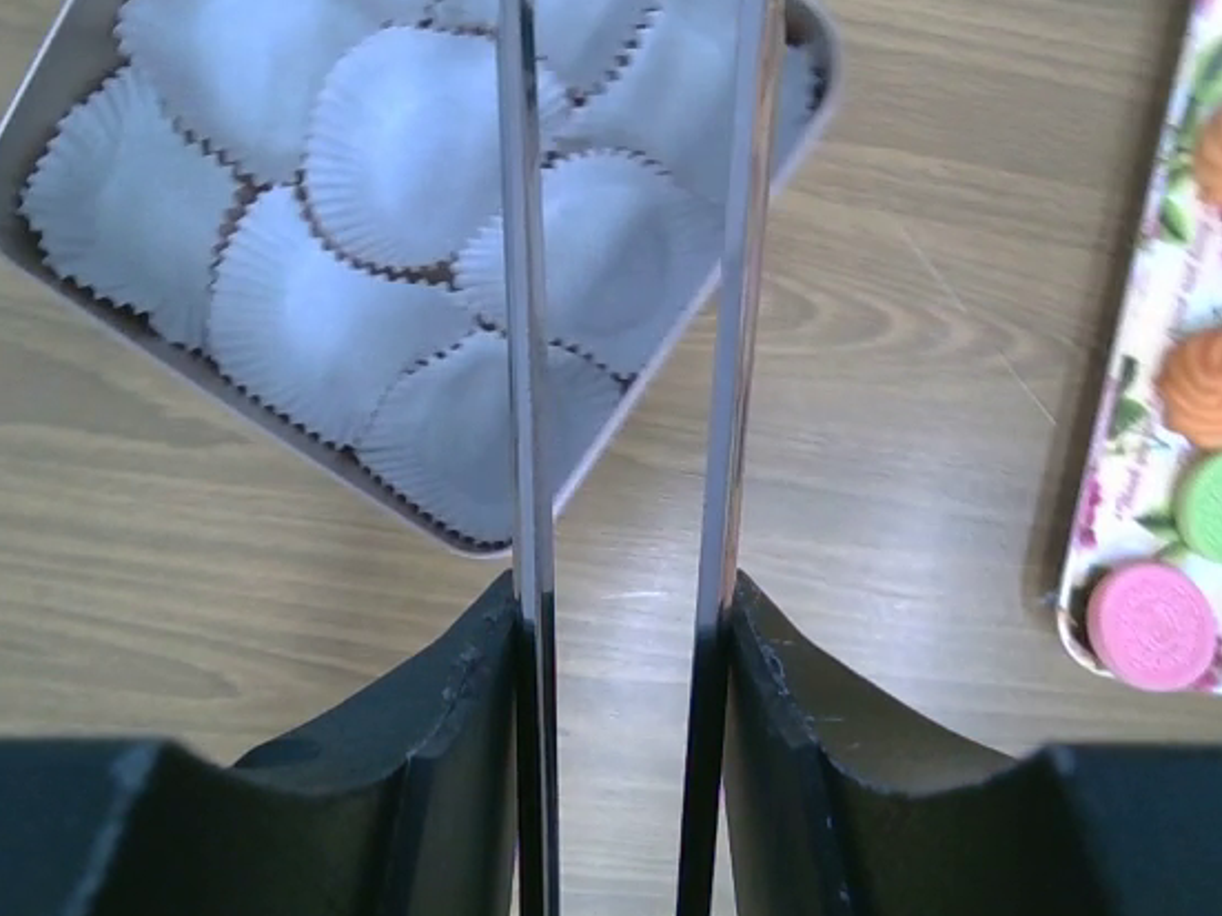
What's the pink cookie at pixel (1152, 624)'s width? Report lengths in m. Roughly is fine. Answer: 0.05
distance from the floral-patterned rectangular tray at pixel (1200, 269) to the pink cookie at pixel (1152, 624)? Report lengths in m. Roughly is fine. Answer: 0.12
